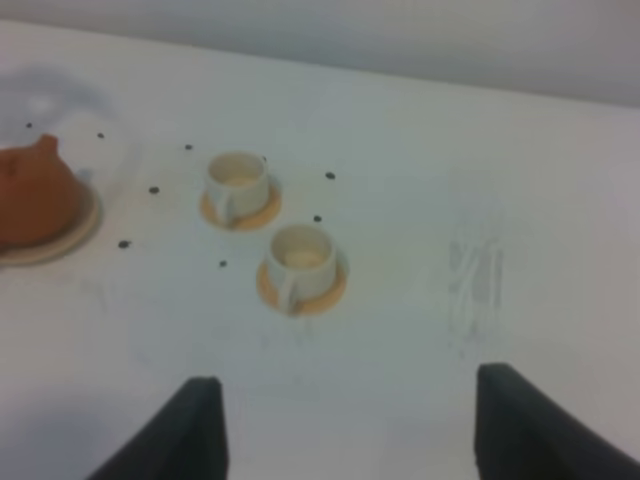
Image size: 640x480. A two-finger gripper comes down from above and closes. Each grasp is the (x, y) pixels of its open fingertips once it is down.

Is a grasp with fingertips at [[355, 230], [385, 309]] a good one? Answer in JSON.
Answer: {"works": false, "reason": "misses"}

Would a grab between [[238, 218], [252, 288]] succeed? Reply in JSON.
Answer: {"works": false, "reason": "slips"}

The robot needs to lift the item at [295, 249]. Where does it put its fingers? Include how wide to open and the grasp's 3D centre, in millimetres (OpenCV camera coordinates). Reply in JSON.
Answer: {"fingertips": [[253, 275], [347, 276]], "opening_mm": 73, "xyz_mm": [-13, 24, 464]}

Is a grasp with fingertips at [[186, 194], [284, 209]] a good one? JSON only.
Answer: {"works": true}

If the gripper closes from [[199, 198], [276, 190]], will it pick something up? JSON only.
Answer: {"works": true}

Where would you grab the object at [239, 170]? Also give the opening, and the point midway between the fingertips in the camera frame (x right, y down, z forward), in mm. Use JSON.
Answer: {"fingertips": [[195, 197], [281, 190]], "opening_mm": 75, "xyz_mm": [-70, -44, 530]}

